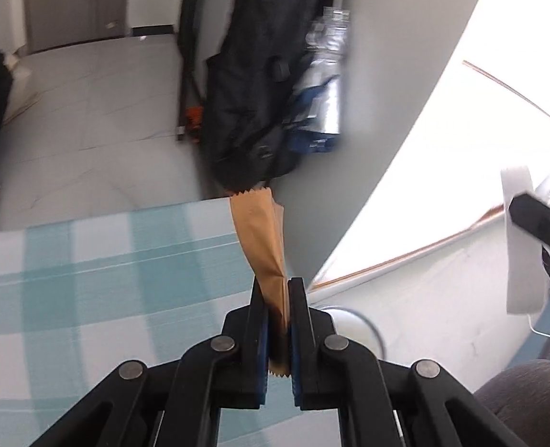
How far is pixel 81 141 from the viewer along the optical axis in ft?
3.116

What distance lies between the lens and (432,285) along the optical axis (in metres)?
0.917

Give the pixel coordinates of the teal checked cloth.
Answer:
(86,295)

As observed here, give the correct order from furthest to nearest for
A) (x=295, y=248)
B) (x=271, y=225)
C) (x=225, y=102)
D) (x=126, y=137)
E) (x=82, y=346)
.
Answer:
(x=126, y=137) > (x=295, y=248) > (x=225, y=102) > (x=82, y=346) > (x=271, y=225)

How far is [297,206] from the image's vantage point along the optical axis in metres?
0.613

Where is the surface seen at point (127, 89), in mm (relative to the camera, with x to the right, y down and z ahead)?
(-745, -669, 1238)

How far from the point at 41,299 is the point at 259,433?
25.9 cm

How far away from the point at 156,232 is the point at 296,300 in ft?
0.895

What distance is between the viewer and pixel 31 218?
2.314 feet

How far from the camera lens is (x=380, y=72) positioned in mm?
336

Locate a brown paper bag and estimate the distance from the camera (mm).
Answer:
(259, 242), 90 mm

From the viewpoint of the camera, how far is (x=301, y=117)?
397mm

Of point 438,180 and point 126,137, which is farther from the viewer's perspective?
point 126,137

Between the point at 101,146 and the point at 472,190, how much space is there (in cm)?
124.0

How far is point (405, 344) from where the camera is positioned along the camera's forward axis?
0.757 meters

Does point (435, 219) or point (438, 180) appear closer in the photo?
point (438, 180)

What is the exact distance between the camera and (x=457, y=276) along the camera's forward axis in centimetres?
97.0

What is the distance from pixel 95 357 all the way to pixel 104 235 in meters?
0.141

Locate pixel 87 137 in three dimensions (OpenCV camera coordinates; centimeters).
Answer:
(-75.4, -33.8, 97.2)
